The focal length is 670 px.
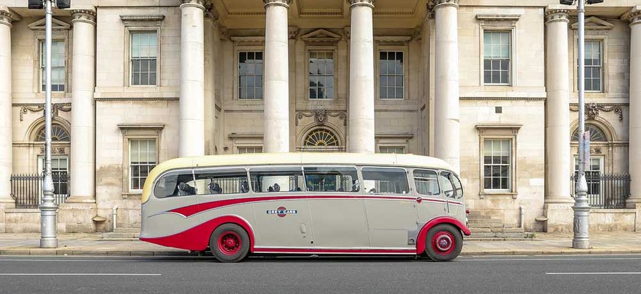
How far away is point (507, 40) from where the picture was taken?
27.2m

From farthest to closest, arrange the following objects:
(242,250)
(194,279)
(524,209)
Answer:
(524,209) → (242,250) → (194,279)

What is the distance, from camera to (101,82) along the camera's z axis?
2717cm

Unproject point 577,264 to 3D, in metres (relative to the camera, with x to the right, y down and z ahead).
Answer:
(5.95, 2.70, 15.52)

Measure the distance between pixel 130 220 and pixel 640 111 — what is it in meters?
21.0

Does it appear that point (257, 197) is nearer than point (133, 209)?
Yes

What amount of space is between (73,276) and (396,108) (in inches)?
786

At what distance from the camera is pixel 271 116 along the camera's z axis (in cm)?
2438

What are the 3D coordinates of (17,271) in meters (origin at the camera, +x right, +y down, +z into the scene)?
(-6.27, 2.58, 13.91)

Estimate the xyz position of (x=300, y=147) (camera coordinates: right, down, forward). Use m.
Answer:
(-0.92, 0.00, 30.73)

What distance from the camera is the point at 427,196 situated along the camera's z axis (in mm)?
16969

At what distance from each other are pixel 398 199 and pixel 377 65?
48.5 ft

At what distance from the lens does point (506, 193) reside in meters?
26.7

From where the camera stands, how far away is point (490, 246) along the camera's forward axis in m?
20.2

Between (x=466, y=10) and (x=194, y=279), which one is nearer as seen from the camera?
(x=194, y=279)

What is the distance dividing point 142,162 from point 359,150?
9.22m

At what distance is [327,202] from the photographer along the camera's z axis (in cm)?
1681

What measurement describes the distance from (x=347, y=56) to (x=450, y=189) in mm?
14455

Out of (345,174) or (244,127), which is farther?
(244,127)

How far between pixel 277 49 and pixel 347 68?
6740mm

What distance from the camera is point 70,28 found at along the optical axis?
28.2m

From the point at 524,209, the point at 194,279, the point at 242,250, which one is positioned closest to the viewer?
the point at 194,279

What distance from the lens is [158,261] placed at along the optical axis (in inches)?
674
